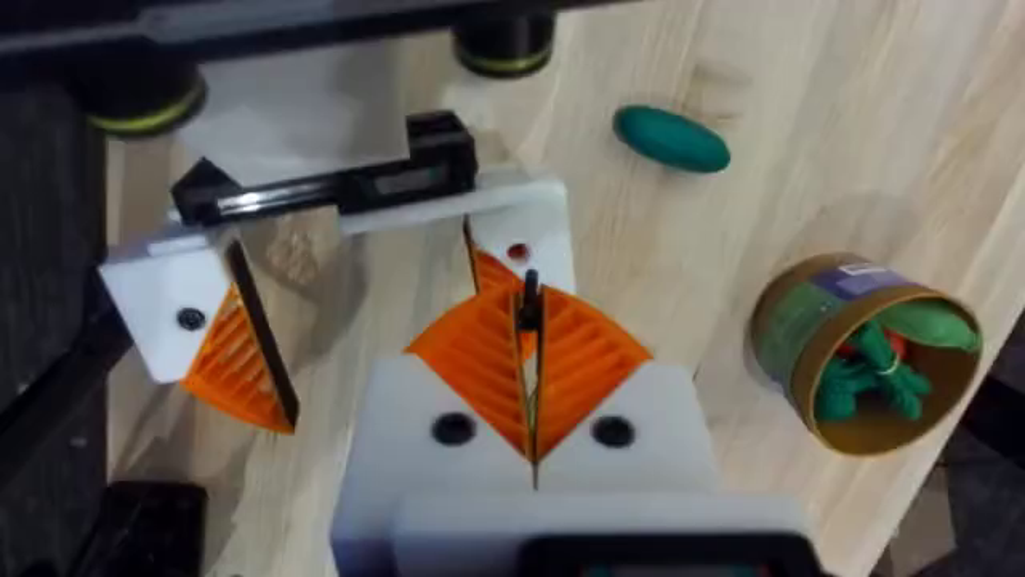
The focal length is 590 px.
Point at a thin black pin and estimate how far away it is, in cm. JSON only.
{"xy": [529, 289], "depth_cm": 19.0}
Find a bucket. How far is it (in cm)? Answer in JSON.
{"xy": [799, 327], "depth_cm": 43.5}
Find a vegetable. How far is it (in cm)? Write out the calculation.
Position in the image: (673, 137)
Opposite edges: (614, 113), (728, 164)
Apparent span = sqrt((728 - 614)^2 + (164 - 113)^2) = 125 px
Real span: about 8.9 cm
Depth = focal length * real span / apparent span = 590 * 8.9 / 125 = 42.0 cm
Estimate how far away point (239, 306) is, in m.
0.234
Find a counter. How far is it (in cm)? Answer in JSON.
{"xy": [715, 241], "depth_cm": 46.4}
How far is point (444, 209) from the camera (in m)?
0.214
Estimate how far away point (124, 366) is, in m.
0.411
